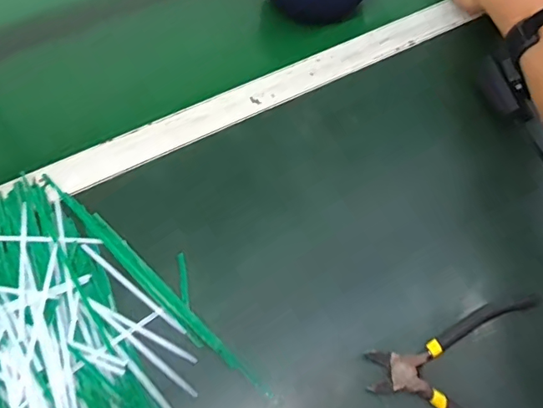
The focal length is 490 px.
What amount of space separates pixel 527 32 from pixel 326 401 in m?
0.361

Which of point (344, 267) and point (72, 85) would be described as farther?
point (72, 85)

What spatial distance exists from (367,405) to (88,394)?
0.643ft

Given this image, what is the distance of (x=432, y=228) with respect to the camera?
0.455 m

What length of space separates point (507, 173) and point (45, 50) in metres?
0.838

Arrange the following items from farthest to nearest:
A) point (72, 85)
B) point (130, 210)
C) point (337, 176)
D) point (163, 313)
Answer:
point (72, 85) > point (337, 176) > point (130, 210) > point (163, 313)

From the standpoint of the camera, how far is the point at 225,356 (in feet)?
1.226

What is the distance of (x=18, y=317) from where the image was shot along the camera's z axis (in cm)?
36.9

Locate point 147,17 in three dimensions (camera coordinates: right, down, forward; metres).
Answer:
(-0.263, -0.395, 1.006)

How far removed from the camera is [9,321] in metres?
0.367

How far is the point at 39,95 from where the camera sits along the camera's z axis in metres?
0.927

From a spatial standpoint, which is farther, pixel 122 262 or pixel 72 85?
pixel 72 85

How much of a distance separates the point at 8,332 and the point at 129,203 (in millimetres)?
136

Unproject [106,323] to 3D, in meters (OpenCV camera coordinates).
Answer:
(-0.126, 0.089, 0.376)

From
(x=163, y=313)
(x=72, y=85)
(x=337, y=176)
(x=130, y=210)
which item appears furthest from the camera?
(x=72, y=85)

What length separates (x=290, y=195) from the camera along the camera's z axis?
46.4 centimetres

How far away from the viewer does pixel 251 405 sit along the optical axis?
0.360 m

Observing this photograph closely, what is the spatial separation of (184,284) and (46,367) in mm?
114

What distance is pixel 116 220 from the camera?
42.6cm

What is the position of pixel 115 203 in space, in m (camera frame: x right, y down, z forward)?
(-0.139, -0.001, 0.432)

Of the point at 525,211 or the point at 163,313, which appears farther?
the point at 525,211

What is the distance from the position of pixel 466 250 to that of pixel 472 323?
0.067 metres

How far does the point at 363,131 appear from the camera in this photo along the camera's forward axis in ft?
1.627
